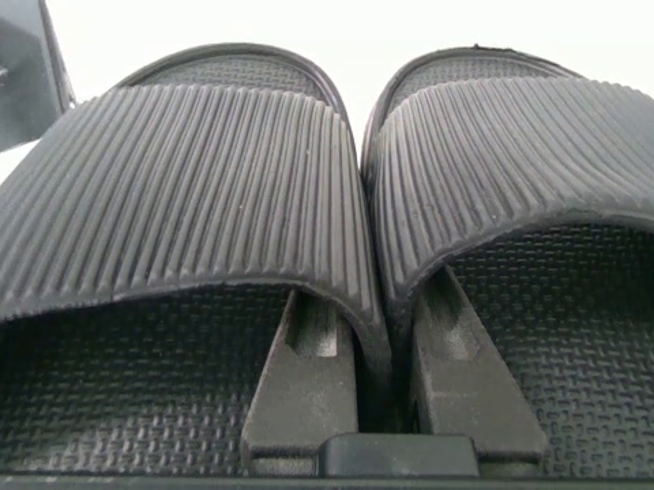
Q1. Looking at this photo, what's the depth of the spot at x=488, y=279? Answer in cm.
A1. The spot at x=488, y=279 has a depth from the camera of 10.8 cm.

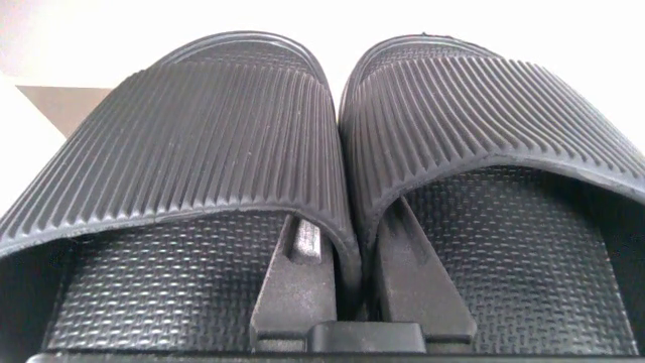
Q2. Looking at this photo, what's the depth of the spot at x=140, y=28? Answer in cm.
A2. The spot at x=140, y=28 has a depth from the camera of 34.5 cm.

